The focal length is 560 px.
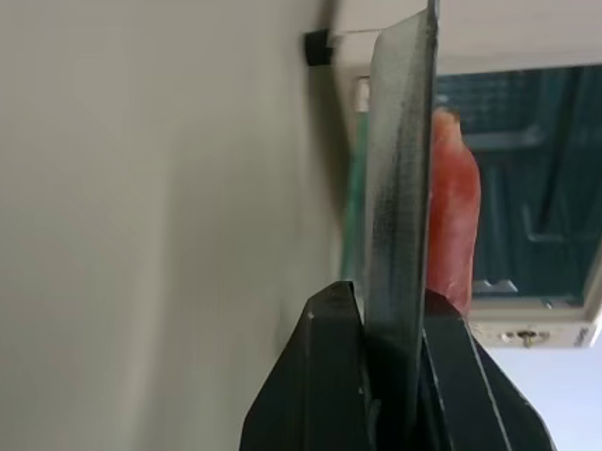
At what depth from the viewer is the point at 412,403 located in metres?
0.061

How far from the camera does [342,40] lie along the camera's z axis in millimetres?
265

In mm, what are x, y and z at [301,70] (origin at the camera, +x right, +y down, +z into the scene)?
(0, -71, 260)

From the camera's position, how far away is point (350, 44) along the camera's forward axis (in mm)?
264

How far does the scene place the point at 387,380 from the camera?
0.064 metres

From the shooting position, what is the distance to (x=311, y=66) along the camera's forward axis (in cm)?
27.6

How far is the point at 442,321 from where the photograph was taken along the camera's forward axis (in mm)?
72

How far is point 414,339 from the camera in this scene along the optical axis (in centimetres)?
6.2

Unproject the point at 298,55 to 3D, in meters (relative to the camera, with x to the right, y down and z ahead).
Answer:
(-0.001, -0.076, 0.254)

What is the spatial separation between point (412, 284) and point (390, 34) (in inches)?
1.43

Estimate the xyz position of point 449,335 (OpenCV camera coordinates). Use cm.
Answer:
(1.9, 1.4, 6.9)

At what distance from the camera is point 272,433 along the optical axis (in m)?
0.061

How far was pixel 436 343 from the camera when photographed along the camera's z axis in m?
0.067
